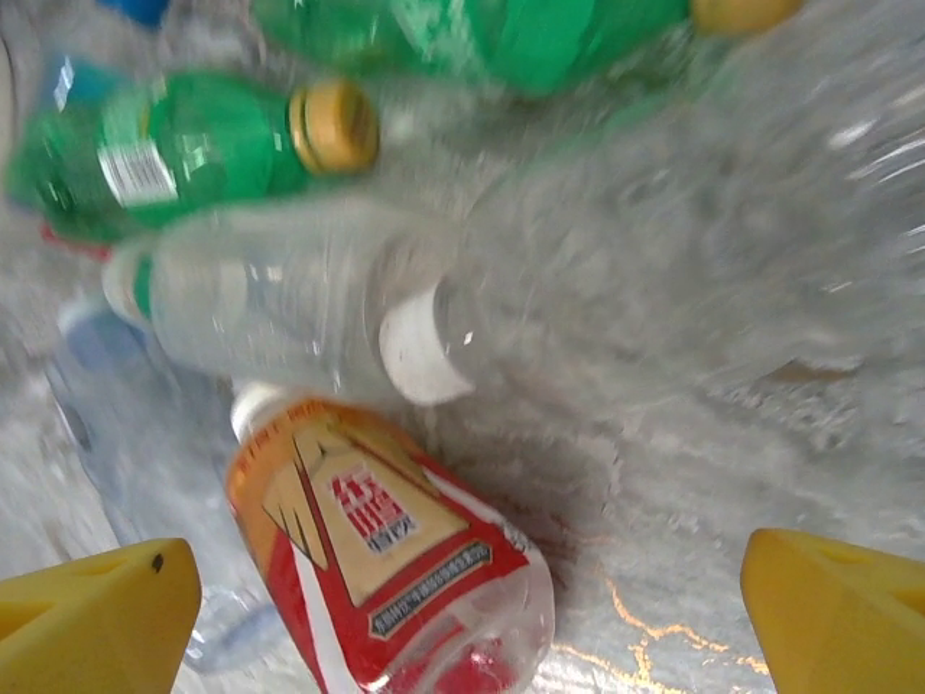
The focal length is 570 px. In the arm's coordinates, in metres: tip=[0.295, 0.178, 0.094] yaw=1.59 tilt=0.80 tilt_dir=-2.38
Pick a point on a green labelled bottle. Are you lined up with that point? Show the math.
Green labelled bottle: pixel (184, 143)
Spot straight below the gripper: (629, 499)
Error right in the picture ~ -0.133 m
Error up in the picture ~ 0.122 m
Picture right, in the arm's axes = (cos(yaw), sin(yaw)) = (cos(1.59), sin(1.59)) = (-0.019, 1.000)
Picture up, in the arm's axes = (-sin(yaw), cos(yaw)) = (-1.000, -0.019)
Move = error right * picture right + error up * picture up = -0.133 * (-0.019, 1.000) + 0.122 * (-1.000, -0.019) = (-0.119, -0.135) m
Goal = tip + move = (0.295, 0.178) + (-0.119, -0.135) = (0.176, 0.043) m
Distance to move = sqrt((-0.119)**2 + (-0.135)**2) = 0.180 m
Lined up (within 0.02 m)? 0.180 >= 0.02, so no
